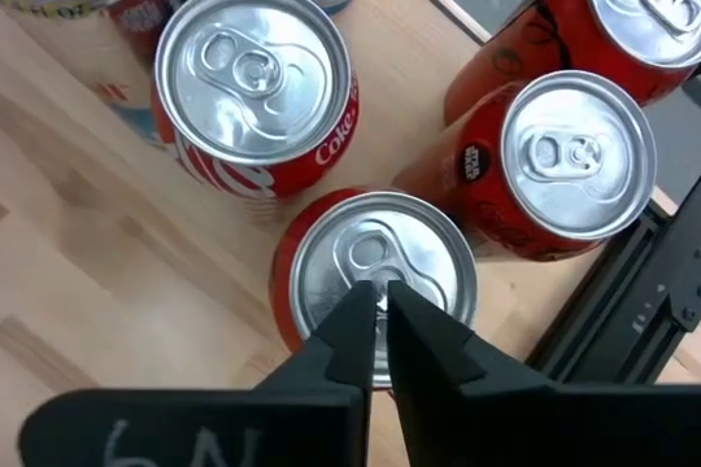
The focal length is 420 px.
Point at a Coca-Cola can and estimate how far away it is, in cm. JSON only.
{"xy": [538, 169], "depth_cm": 12.4}
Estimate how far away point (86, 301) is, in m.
0.258
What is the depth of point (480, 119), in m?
0.136
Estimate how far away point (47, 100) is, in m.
0.263
